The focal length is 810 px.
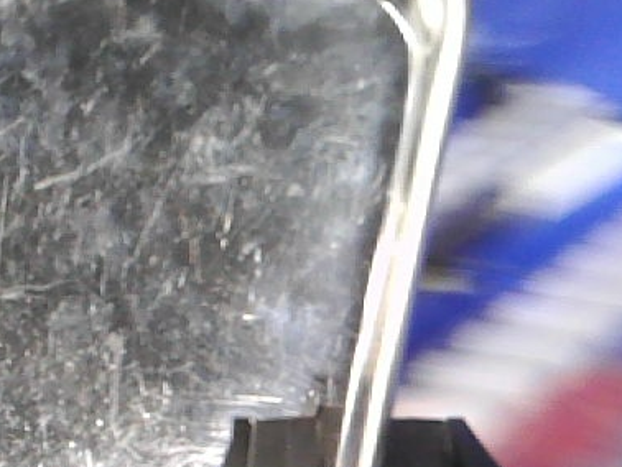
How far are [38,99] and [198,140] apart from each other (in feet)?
0.109

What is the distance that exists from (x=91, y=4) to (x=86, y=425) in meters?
0.078

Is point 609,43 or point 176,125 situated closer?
point 176,125

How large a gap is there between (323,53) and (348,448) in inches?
3.01

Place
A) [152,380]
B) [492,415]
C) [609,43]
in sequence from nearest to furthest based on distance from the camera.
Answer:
[152,380] → [492,415] → [609,43]

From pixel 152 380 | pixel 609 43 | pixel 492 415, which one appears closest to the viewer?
pixel 152 380

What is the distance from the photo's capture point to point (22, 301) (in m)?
0.150

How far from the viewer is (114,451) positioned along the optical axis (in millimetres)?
146

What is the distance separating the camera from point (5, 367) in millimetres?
148

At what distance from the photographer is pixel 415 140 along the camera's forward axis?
15.3 cm

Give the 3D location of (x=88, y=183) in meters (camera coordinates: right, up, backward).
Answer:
(-0.041, 0.009, -0.152)

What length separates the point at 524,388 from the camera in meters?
0.448

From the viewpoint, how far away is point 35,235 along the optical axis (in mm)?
152

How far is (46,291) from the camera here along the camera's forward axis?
14.9 centimetres

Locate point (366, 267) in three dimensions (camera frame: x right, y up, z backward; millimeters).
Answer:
(10, -6, -152)

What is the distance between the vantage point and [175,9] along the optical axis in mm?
154

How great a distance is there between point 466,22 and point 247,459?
3.55 inches

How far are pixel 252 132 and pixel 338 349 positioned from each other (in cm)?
4.3

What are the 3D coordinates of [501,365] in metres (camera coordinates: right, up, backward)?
(0.109, -0.076, -0.461)

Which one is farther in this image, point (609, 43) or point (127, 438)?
point (609, 43)

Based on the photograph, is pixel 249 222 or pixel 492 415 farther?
pixel 492 415

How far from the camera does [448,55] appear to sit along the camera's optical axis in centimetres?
15.2
